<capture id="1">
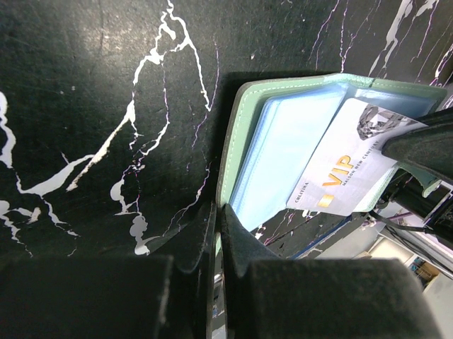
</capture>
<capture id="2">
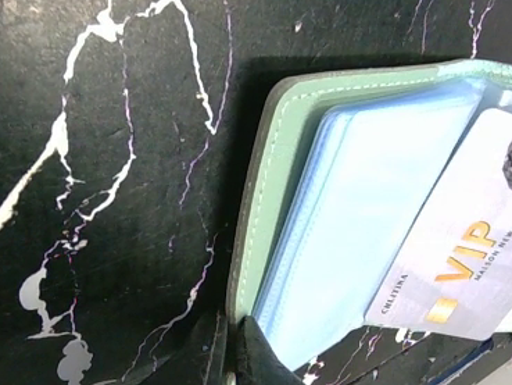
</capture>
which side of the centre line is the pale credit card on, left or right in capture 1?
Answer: right
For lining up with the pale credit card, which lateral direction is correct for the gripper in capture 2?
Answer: right
